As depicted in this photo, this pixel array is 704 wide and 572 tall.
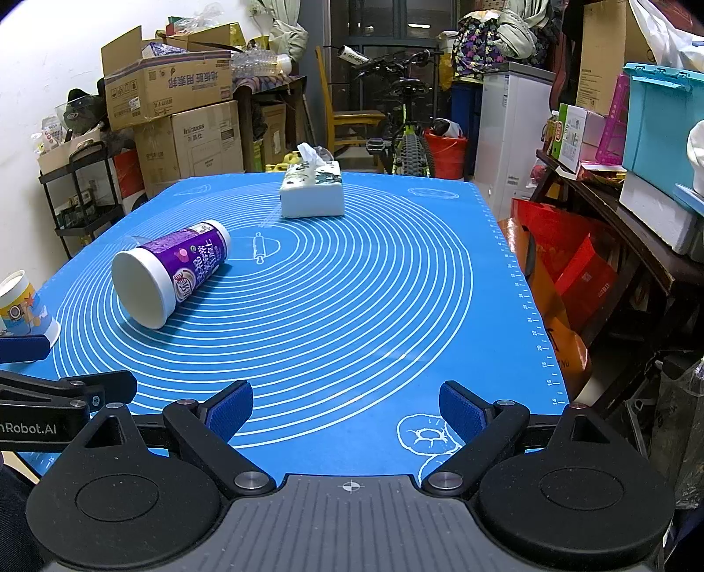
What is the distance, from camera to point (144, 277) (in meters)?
0.24

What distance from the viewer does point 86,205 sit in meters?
0.93

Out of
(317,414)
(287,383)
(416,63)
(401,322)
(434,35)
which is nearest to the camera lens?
(317,414)

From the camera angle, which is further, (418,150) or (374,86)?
(374,86)

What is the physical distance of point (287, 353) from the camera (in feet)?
0.83

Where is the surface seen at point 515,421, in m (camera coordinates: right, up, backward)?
(0.046, -0.031, -0.079)

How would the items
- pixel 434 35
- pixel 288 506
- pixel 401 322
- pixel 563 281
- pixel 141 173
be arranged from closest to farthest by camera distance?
1. pixel 288 506
2. pixel 401 322
3. pixel 563 281
4. pixel 141 173
5. pixel 434 35

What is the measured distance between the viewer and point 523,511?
0.04m

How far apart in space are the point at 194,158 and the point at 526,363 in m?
1.22

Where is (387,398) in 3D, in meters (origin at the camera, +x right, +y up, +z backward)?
(0.026, -0.062, -0.221)

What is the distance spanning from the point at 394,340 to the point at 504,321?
10.8cm

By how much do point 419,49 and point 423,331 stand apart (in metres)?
3.12

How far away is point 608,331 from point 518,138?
1016 millimetres

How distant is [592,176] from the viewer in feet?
2.12

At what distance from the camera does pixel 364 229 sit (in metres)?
0.43

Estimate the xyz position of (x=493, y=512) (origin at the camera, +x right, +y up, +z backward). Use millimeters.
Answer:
(25, -35, -45)

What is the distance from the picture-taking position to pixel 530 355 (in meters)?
0.25

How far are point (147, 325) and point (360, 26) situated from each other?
328.1 centimetres

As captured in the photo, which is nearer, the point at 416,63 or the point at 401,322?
the point at 401,322

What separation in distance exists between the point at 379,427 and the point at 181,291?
0.681 ft

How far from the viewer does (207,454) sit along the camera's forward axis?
6.3 centimetres

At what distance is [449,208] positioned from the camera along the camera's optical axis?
490 mm
